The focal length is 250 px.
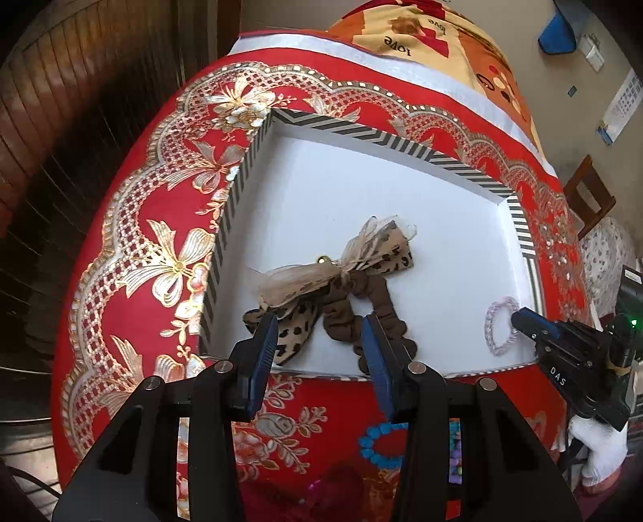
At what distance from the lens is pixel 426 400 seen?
0.201 feet

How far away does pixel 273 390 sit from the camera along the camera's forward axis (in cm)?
15.2

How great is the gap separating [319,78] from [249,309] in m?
0.293

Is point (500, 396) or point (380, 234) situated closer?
point (500, 396)

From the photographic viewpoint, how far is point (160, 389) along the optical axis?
63 mm

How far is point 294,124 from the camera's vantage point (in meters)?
0.223

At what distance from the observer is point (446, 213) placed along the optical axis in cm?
24.5

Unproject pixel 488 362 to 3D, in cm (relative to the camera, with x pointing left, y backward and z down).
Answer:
(-16.9, -18.8, 9.9)

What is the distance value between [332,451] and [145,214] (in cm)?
24.6

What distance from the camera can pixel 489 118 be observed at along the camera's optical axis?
29.7cm

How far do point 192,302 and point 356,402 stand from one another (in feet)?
0.462

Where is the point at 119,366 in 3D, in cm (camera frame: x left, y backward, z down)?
(15.0, -13.1, 7.8)

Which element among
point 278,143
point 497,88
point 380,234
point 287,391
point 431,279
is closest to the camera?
point 287,391

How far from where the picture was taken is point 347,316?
0.520 ft

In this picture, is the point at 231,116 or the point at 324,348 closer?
the point at 324,348

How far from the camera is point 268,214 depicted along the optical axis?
199 millimetres

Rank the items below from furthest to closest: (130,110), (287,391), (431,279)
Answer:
(130,110) > (431,279) > (287,391)

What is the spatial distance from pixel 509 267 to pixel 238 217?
0.308 metres

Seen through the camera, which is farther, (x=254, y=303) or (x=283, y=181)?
(x=283, y=181)

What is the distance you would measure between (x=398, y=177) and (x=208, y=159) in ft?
0.651

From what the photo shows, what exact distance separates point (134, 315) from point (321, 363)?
0.479ft

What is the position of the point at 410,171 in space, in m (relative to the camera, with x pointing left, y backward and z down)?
(-0.106, -0.256, -0.105)

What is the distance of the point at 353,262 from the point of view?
6.70 inches
